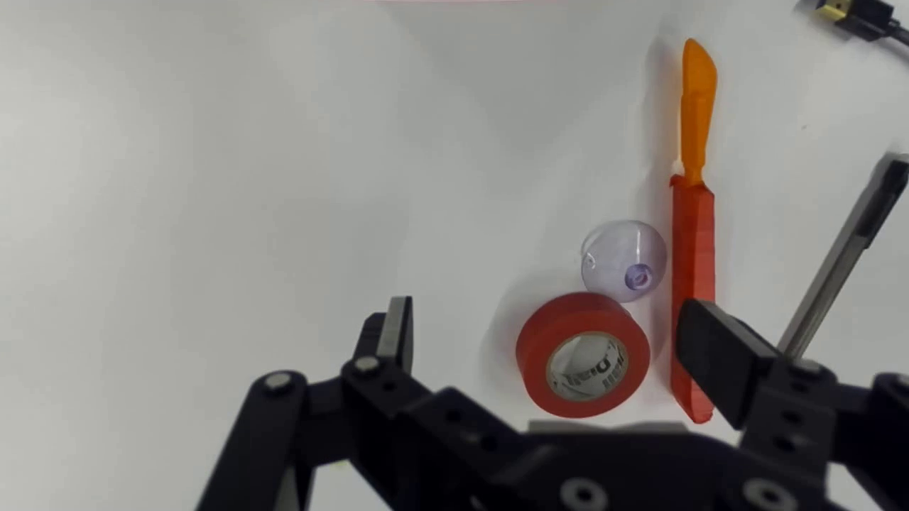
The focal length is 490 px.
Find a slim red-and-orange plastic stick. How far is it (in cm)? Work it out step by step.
Location: (692, 241)
Edges: (672, 231), (714, 231)
Apparent size = 714 − 672 = 42 px
Real size ≈ 1.9 cm
Depth = focal length × real size ÷ apparent size = 490 × 1.9 ÷ 42 = 22.2 cm
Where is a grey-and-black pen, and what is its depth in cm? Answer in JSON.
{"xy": [829, 295], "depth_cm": 26.4}
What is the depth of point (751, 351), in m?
0.12
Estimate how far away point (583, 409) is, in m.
0.26
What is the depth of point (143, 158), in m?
0.21
